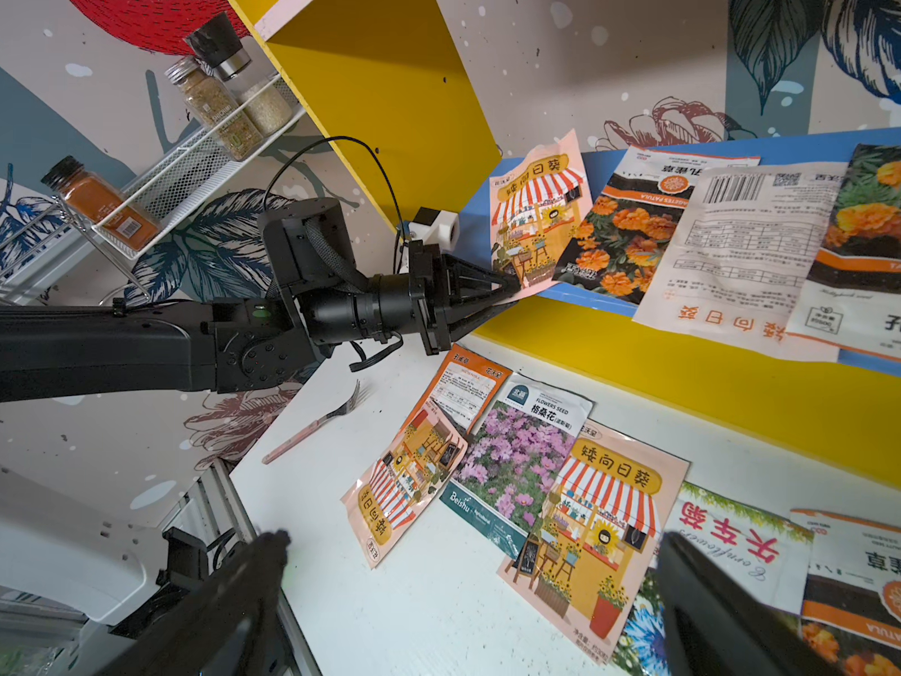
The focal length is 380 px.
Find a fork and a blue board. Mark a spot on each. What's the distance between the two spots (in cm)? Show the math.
Fork: pixel (345, 409), depth ≈ 61.7 cm
Blue board: pixel (818, 146), depth ≈ 30.2 cm
Difference across the image ≈ 54.0 cm
Depth difference = 61.7 − 30.2 = 31.5 cm
Total distance = √(difference across the image² + depth difference²) = √(54.0² + 31.5²) = 62.5 cm
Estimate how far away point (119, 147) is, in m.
0.531
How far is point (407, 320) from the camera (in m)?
0.353
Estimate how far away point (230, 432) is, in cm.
71.6
